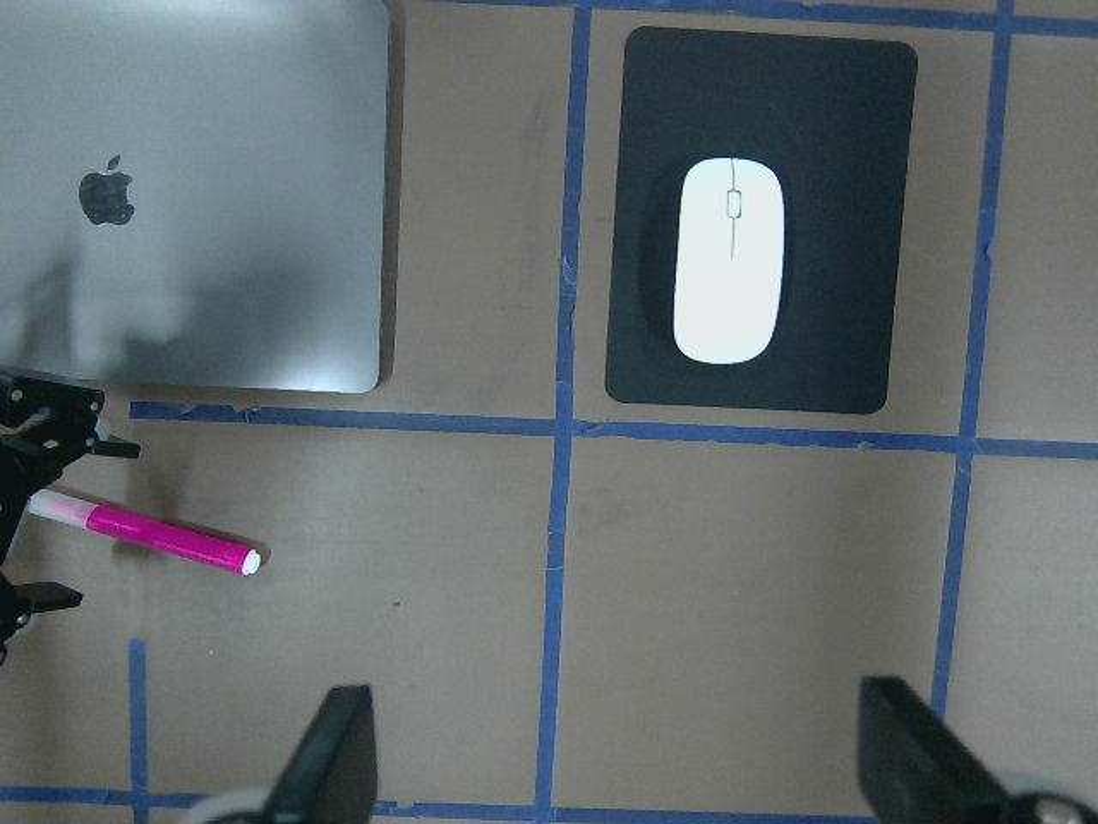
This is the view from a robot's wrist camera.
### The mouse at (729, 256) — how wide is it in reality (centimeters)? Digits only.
5.8

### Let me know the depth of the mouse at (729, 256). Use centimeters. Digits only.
43.4

